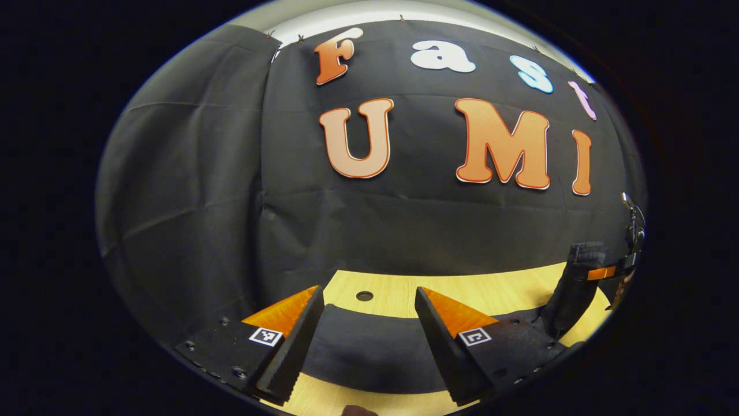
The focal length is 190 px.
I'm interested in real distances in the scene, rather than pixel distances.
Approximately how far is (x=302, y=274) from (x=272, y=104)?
897mm

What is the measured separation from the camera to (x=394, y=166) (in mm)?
570

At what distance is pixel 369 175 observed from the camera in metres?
0.61

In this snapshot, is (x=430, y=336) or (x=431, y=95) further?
(x=431, y=95)

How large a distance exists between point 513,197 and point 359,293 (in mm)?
638

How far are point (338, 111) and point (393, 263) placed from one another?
67.9 centimetres

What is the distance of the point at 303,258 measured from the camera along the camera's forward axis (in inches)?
31.24

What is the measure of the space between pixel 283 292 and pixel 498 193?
106.2 centimetres

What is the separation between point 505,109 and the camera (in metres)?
0.37

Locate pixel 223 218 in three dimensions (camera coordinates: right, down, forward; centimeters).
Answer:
(-55.1, 2.9, 54.2)

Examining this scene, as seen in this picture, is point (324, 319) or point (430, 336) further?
point (324, 319)

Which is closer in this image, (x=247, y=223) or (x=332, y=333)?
(x=332, y=333)

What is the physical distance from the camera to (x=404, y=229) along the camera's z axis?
2.067 feet

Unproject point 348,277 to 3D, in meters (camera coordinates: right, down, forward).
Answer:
(-0.082, 0.291, 0.683)

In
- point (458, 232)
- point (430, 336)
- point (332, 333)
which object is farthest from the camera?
point (458, 232)

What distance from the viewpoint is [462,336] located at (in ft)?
0.21

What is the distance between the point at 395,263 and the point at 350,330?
357mm

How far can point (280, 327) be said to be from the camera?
7.9cm

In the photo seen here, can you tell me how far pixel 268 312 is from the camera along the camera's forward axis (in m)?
0.09

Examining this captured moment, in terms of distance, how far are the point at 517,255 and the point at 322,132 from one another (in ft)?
3.07

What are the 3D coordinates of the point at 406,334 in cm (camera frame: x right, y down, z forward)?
(9.8, 36.3, 37.7)

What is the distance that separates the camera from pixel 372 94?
1.660 feet

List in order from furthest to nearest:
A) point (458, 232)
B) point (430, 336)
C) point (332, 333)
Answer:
point (458, 232) > point (332, 333) > point (430, 336)
